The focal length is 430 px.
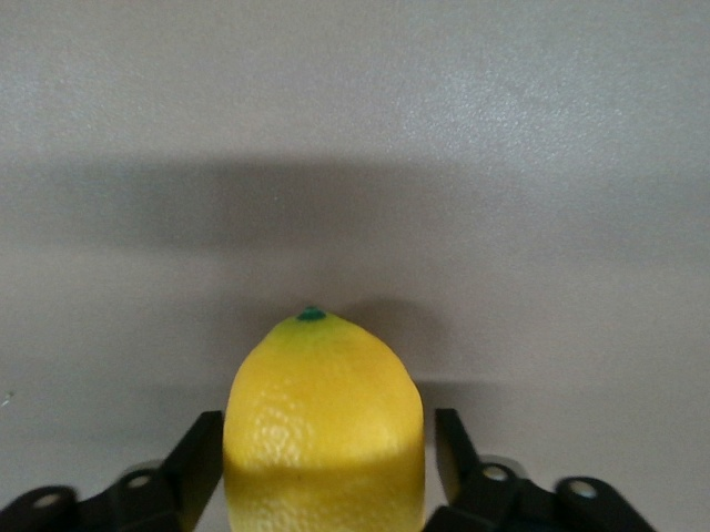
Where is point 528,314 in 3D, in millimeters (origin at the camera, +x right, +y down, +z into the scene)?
(61, 17, 153)

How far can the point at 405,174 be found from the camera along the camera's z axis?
14.3 cm

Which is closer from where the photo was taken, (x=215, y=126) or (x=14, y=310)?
(x=215, y=126)

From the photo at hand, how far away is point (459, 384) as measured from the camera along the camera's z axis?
0.161 meters

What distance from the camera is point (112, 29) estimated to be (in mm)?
137

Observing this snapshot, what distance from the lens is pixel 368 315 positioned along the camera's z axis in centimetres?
15.7

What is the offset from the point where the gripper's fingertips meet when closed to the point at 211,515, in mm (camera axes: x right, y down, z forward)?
(-52, 47, 19)

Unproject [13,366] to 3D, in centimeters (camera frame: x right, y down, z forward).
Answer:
(-13.7, 3.9, 17.0)

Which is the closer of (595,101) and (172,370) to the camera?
(595,101)

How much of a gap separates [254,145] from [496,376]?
120 millimetres

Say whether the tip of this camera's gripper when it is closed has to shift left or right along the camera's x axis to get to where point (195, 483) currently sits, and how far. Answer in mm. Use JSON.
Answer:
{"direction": "left", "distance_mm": 37}

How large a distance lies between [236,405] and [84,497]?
0.118 meters

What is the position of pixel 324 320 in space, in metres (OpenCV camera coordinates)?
(-0.011, 0.018, 0.142)

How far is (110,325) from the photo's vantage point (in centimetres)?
16.3

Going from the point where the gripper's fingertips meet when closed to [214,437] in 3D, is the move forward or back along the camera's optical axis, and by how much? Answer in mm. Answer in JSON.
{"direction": "back", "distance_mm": 21}

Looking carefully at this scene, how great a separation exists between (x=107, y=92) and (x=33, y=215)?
0.175 ft

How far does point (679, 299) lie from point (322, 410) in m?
0.130

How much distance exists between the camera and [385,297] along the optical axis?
0.507 ft

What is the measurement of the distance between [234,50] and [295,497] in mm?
134

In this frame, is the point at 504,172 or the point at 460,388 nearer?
the point at 504,172

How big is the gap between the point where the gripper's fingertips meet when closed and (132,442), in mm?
84

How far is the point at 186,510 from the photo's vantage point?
119mm

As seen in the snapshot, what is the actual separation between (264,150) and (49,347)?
0.382ft

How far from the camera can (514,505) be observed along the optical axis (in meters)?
0.099

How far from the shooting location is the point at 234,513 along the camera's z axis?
11.8cm
